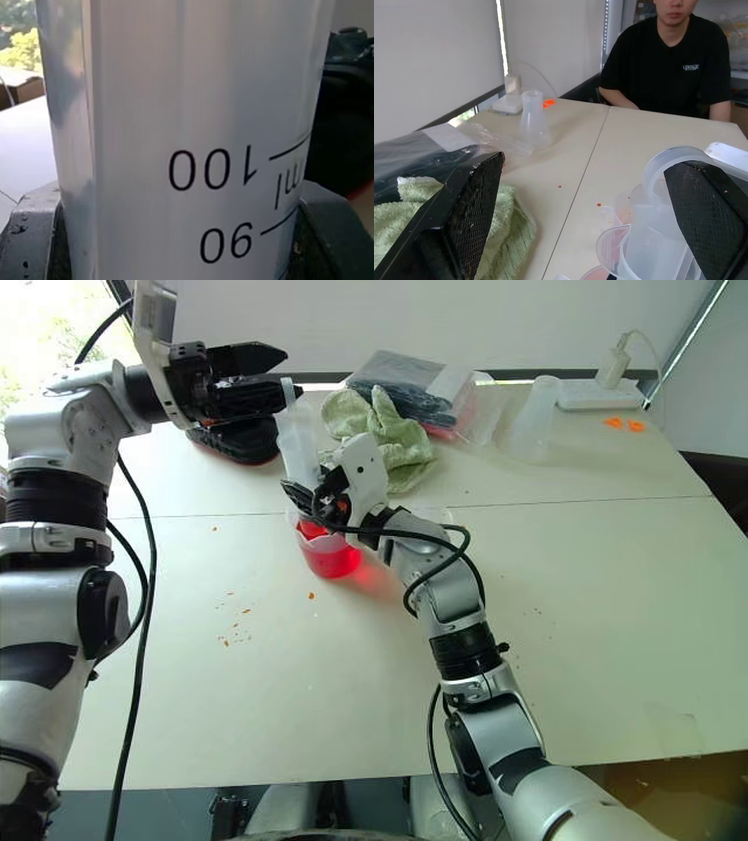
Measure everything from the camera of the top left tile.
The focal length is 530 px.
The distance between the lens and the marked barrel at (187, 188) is 6 cm.
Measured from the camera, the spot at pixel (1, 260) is 7 cm away.
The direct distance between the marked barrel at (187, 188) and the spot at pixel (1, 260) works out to 3 cm.
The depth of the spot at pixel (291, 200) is 7 cm.
